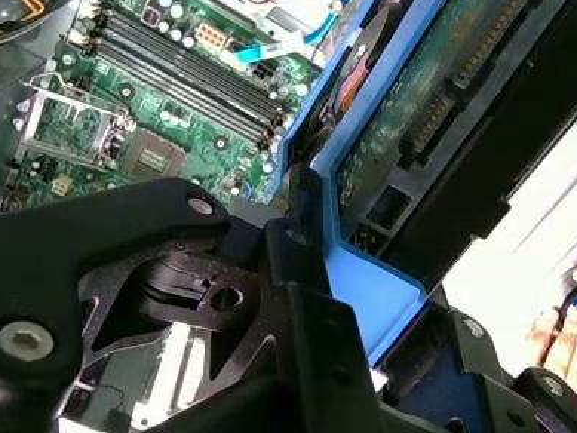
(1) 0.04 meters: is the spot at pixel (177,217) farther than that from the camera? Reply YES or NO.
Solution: YES
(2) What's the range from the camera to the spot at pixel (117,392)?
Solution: roughly 0.400 meters
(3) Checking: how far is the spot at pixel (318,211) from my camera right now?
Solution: roughly 0.142 meters
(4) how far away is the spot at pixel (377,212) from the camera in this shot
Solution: roughly 0.135 meters
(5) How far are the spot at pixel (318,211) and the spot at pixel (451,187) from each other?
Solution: roughly 0.032 meters
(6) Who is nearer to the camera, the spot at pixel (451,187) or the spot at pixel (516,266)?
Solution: the spot at pixel (451,187)
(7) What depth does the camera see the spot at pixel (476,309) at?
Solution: roughly 0.523 meters
